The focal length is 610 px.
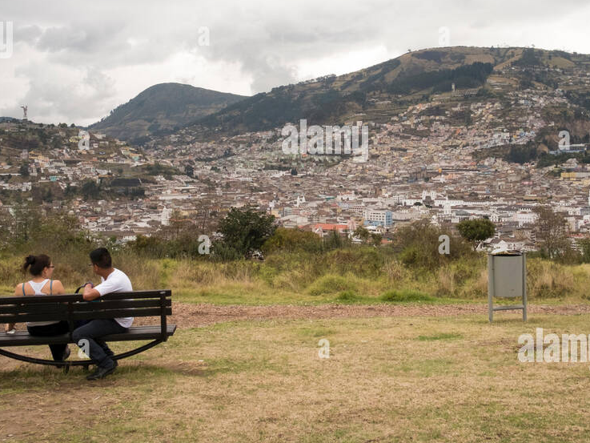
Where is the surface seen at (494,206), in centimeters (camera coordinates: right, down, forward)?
(1649, -126, 4981)

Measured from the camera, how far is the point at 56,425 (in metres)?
4.45

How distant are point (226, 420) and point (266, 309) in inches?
268

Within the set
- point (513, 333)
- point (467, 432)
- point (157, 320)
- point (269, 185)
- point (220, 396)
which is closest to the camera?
point (467, 432)

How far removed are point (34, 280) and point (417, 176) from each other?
74.4 metres

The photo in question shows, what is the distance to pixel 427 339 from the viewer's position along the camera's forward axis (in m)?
7.98

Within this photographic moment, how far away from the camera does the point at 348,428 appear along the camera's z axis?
14.3ft

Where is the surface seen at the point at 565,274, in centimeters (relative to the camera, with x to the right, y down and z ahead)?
(600, 117, 1338)

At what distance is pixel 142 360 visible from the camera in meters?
6.83

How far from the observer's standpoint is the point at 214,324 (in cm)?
971

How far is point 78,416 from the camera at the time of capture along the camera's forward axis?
4660 millimetres

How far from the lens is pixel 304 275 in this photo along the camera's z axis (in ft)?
48.8

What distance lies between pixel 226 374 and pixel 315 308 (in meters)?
5.51

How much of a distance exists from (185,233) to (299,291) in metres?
10.6

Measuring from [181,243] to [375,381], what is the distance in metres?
16.3

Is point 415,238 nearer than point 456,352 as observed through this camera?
No

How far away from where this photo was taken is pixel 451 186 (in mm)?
68712

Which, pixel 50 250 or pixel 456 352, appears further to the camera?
pixel 50 250

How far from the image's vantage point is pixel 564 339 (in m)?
7.59

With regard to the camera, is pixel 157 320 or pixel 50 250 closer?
pixel 157 320

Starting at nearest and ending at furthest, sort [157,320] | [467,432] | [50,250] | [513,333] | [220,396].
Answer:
1. [467,432]
2. [220,396]
3. [513,333]
4. [157,320]
5. [50,250]

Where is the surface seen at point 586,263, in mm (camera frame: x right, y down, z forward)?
(8693, 1240, 17956)

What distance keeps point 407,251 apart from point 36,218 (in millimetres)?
12193
